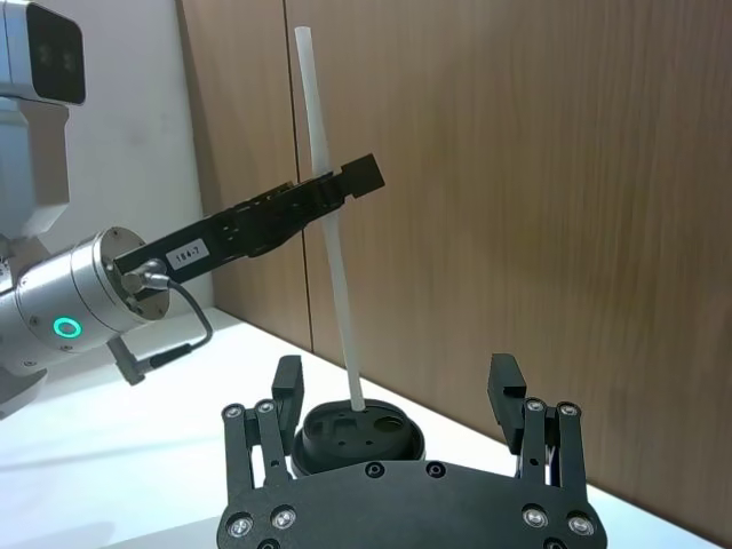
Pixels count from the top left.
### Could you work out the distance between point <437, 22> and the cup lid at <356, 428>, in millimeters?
354mm.

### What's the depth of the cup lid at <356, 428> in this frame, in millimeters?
297mm.

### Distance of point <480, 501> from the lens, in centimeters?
11cm.

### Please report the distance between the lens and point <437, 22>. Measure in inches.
16in.

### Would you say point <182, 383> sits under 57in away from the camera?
Yes.

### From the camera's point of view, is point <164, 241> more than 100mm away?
Yes.

